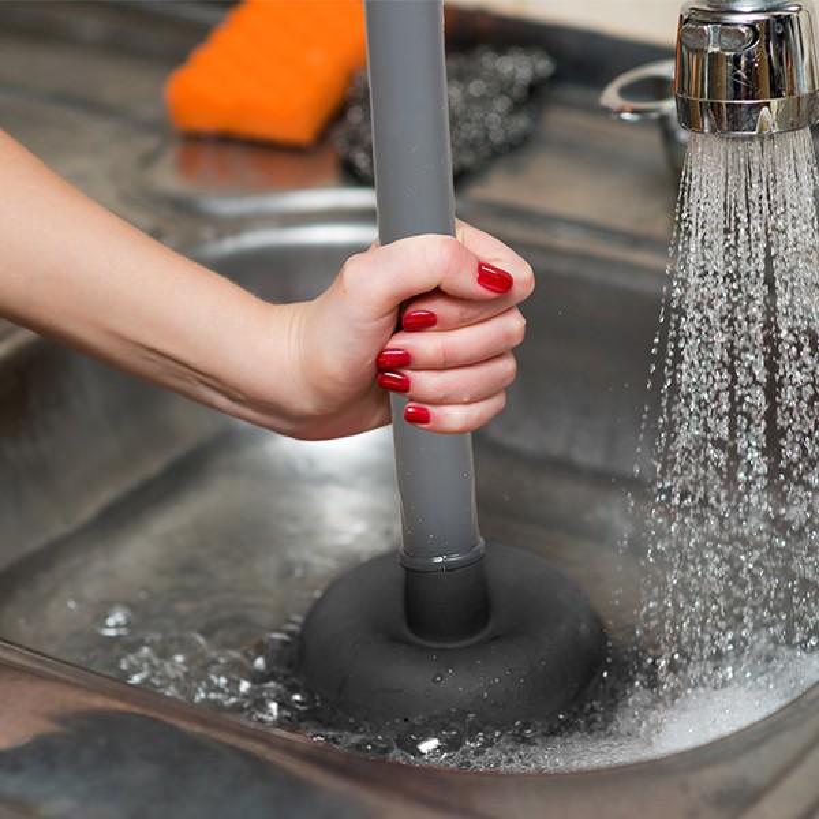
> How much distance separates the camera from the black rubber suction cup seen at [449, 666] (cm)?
98.9 cm
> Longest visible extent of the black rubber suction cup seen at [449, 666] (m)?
0.135 m
